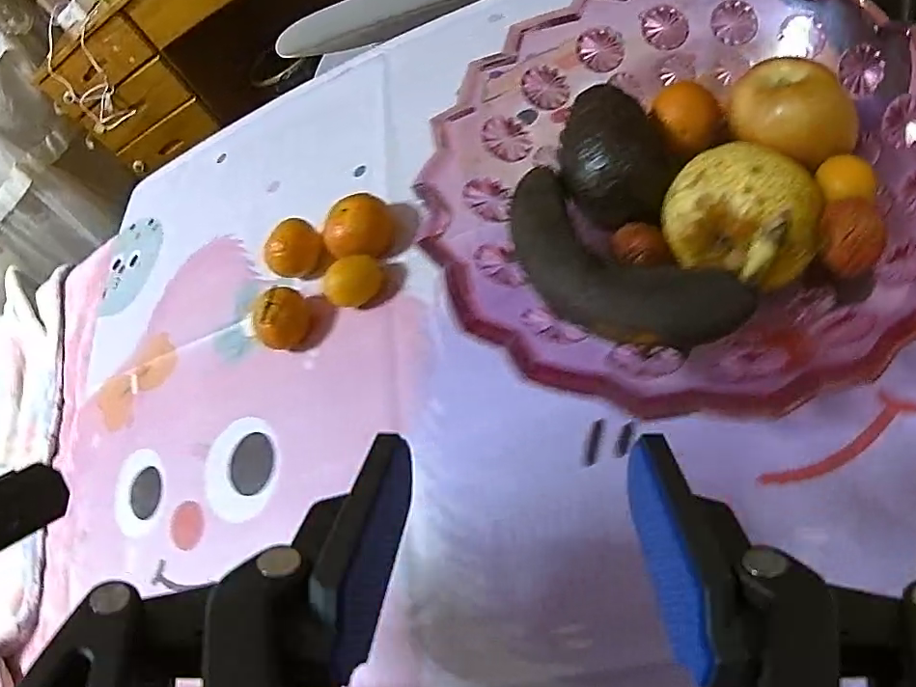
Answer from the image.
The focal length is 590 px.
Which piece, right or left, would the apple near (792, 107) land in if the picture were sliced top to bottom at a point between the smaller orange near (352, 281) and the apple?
right
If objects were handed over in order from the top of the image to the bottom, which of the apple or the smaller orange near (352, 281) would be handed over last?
the smaller orange
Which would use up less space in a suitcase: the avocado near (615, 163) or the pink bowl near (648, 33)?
the avocado
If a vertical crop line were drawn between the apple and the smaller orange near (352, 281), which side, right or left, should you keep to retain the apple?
right
